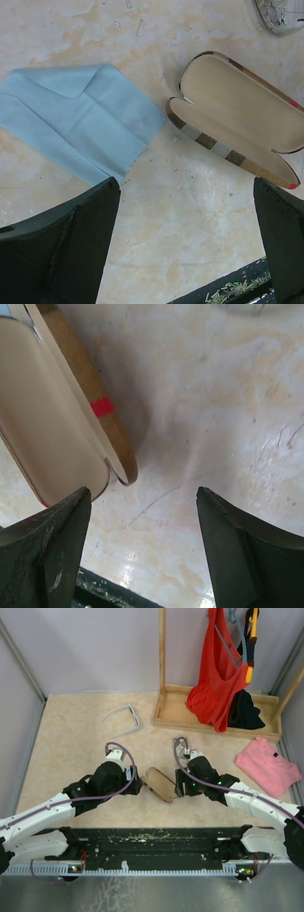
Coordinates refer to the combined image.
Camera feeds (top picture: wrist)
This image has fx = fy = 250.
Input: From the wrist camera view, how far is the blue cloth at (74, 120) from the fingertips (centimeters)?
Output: I estimate 14.4 centimeters.
